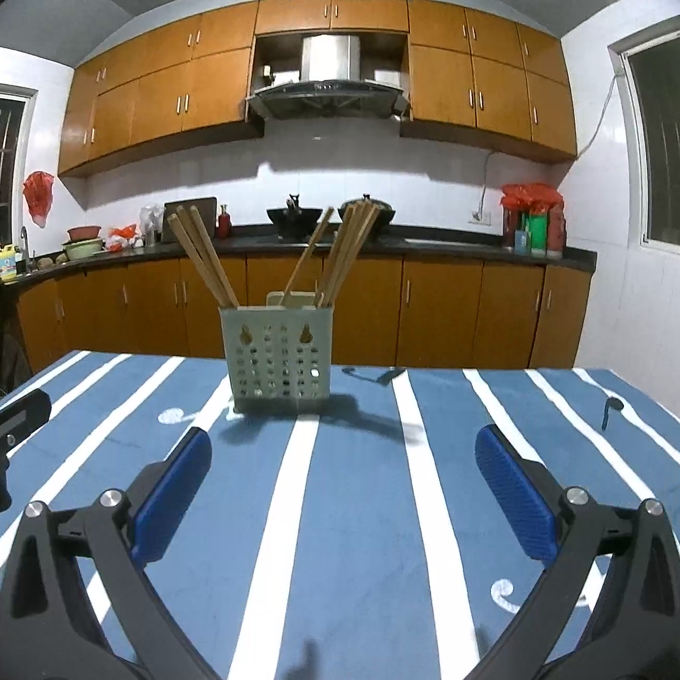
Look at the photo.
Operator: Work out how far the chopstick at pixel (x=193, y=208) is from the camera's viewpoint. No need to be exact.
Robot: 27 centimetres
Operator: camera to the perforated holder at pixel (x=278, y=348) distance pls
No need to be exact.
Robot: 37 centimetres
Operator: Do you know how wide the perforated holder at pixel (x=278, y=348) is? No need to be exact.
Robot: 13 centimetres
